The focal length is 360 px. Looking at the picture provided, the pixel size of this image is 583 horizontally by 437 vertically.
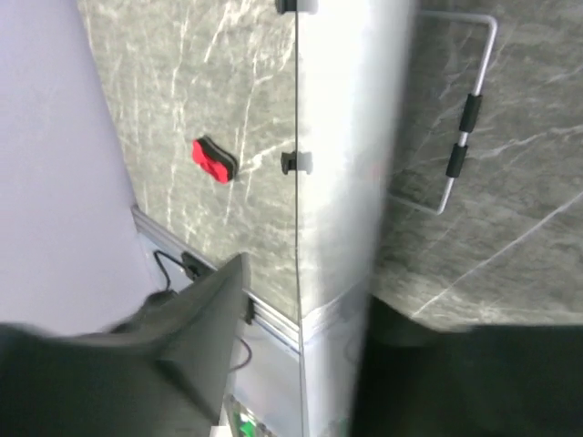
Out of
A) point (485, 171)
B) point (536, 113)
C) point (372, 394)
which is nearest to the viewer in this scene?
point (372, 394)

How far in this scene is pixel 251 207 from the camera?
501mm

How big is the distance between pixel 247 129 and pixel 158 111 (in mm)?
202

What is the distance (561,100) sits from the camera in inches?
8.73

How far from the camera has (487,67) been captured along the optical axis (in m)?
0.239

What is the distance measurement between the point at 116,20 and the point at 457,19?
0.479 meters

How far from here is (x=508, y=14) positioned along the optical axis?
219mm

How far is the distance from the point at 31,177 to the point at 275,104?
52.4 cm

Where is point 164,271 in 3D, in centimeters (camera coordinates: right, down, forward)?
(-32.9, 13.5, 87.2)

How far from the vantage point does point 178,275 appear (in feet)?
2.688

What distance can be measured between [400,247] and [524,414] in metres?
0.342

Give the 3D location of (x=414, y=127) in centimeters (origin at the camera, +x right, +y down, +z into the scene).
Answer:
(9.5, -7.3, 29.3)

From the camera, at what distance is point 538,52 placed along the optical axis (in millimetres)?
218

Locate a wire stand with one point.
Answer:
(465, 116)

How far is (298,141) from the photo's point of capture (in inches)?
15.16

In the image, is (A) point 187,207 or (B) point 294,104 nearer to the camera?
(B) point 294,104

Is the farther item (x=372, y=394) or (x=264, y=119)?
(x=264, y=119)

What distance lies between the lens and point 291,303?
55.3 cm
